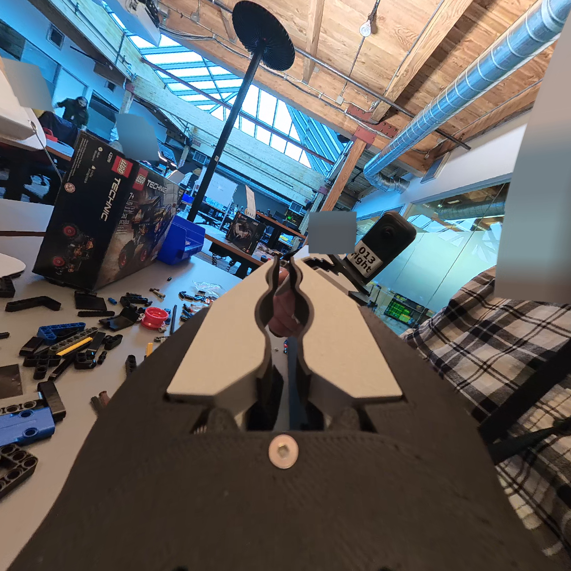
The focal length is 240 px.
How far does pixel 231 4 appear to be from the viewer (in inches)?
124.39

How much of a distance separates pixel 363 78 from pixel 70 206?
4.533 meters

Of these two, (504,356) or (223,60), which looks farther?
(223,60)

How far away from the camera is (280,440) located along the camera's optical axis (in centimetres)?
5.2

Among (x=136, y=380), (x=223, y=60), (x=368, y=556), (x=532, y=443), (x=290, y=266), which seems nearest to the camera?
(x=368, y=556)

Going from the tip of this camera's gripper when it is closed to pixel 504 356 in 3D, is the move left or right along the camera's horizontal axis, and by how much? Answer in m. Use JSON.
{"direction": "right", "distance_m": 0.225}

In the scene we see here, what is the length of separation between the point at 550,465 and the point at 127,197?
19.53 inches

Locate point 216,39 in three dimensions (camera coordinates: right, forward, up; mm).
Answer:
(-1040, 3634, 3737)

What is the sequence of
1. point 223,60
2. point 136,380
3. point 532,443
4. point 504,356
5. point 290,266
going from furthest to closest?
point 223,60 > point 504,356 > point 532,443 > point 290,266 > point 136,380

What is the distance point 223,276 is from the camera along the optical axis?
0.756m

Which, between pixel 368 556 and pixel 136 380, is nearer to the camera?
pixel 368 556

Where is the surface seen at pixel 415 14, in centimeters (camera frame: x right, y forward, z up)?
(131.9, 242.3, 274.2)

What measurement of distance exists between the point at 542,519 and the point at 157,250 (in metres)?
0.657

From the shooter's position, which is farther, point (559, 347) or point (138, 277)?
point (138, 277)

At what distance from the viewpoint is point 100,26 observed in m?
4.826

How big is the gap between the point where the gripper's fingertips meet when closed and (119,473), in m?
0.121

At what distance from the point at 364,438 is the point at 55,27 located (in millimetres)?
8433

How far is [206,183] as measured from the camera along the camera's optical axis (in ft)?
5.224

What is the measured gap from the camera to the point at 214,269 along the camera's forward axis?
2.568 feet

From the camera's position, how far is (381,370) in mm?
70

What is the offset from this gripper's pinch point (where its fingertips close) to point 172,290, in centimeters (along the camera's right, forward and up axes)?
(-22.9, 33.2, -2.5)

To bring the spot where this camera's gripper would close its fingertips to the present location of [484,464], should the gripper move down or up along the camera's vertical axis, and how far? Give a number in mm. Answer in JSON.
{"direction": "down", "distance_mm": 53}

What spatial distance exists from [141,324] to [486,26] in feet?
12.108

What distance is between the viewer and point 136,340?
0.983ft

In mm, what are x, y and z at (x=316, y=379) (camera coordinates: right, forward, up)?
(9, 68, -27)

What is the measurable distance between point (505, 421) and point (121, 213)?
0.482 metres

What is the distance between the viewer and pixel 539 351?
222 mm
